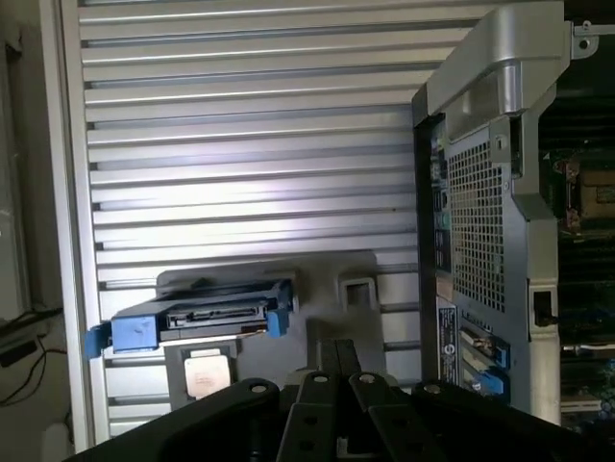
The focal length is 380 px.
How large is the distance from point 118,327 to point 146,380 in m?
0.193

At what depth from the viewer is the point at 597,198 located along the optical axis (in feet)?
1.171

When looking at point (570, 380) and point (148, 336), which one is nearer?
point (148, 336)

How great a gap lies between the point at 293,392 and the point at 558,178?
362mm

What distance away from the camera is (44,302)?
46.52 inches

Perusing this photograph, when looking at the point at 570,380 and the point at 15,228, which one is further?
the point at 15,228

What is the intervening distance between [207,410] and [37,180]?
1363mm

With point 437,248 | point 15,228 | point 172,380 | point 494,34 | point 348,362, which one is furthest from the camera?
point 15,228

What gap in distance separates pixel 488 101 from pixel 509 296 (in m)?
0.120

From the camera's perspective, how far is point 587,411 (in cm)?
35.7

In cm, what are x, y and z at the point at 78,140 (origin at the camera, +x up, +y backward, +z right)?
(9.4, -37.0, -22.6)

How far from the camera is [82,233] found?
37.2 cm

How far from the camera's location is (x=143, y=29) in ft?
1.207

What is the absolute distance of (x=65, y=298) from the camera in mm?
373

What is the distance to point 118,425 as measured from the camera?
0.379 meters

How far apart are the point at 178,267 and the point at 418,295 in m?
0.240

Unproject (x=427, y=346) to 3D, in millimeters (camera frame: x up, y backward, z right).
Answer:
(-107, -360, 115)

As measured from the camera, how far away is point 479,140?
251mm

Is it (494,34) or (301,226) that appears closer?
(494,34)

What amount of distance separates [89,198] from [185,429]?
355mm

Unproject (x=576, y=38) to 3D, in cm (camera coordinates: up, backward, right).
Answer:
(10.7, -20.5, 14.7)

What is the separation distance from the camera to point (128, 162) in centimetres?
37.2

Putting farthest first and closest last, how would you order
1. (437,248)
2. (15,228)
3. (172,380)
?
1. (15,228)
2. (172,380)
3. (437,248)
